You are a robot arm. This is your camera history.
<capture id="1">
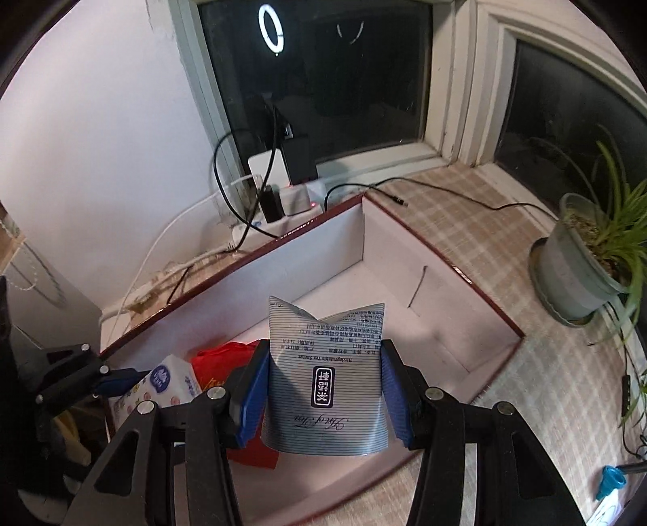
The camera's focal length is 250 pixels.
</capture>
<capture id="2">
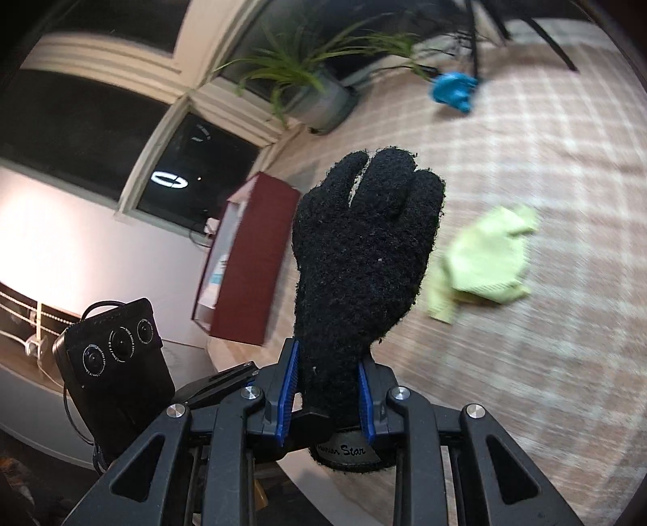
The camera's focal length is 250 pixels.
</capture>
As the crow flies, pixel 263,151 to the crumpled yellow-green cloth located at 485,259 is 31 inches.
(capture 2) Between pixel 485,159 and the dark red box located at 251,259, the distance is 15 inches.
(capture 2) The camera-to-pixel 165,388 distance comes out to 4 inches.
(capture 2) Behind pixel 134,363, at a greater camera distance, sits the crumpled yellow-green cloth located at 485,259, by 3 inches.
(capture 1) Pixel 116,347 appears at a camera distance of 6 inches.
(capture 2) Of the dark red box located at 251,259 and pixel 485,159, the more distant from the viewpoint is the dark red box located at 251,259.
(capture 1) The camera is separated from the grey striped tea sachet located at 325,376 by 4 inches.
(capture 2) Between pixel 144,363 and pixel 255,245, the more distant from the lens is pixel 255,245.
